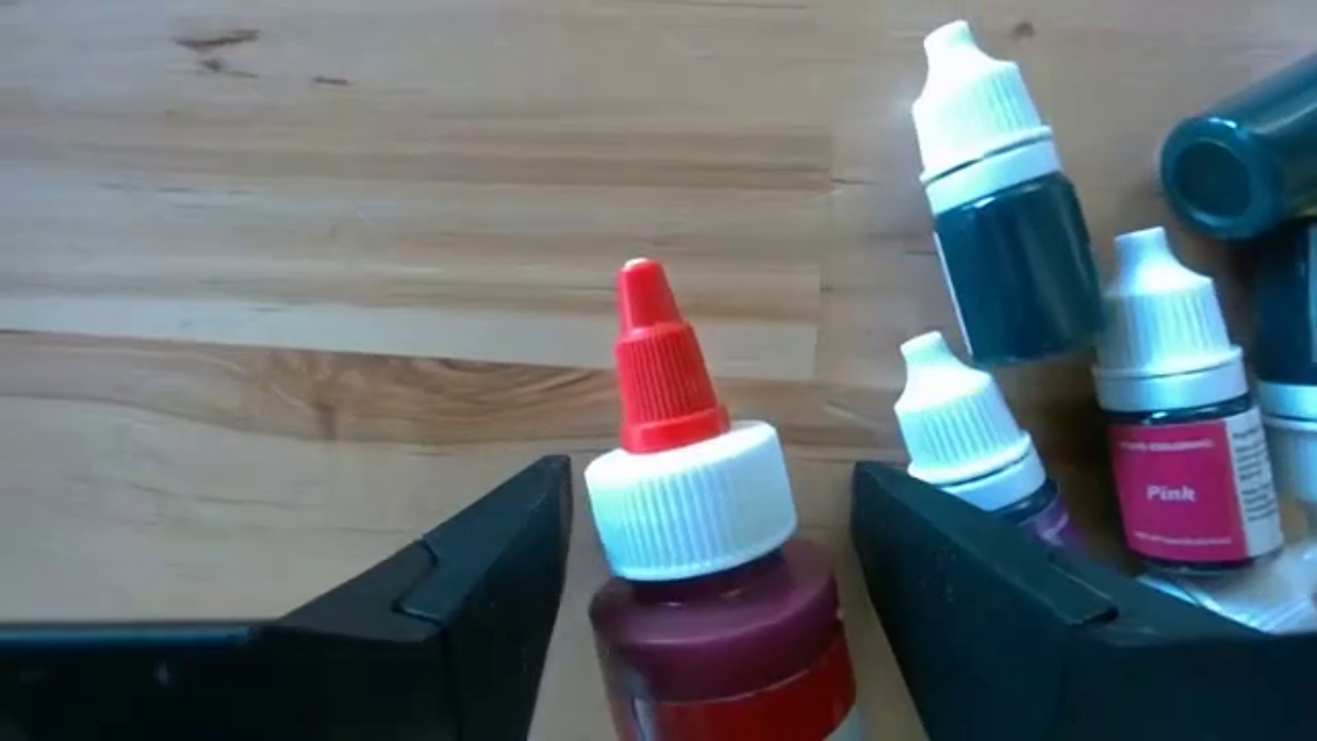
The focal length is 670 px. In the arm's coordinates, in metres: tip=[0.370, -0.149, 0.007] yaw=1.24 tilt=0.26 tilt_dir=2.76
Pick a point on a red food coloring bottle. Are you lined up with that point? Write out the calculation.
Red food coloring bottle: pixel (700, 600)
Going straight down, the gripper lands at: (724, 491)
Error right in the picture: about -0.006 m
Error up in the picture: about -0.008 m
Picture right, in the arm's axes = (cos(yaw), sin(yaw)) = (cos(1.24), sin(1.24)) = (0.325, 0.946)
Picture up, in the arm's axes = (-sin(yaw), cos(yaw)) = (-0.946, 0.325)
Move = error right * picture right + error up * picture up = -0.006 * (0.325, 0.946) + (-0.008) * (-0.946, 0.325) = (0.006, -0.008) m
Goal = tip + move = (0.370, -0.149) + (0.006, -0.008) = (0.376, -0.157) m
Length of the move = sqrt(0.006^2 + (-0.008)^2) = 0.010 m
Lined up (within 0.02 m)? 0.010 < 0.02, so yes
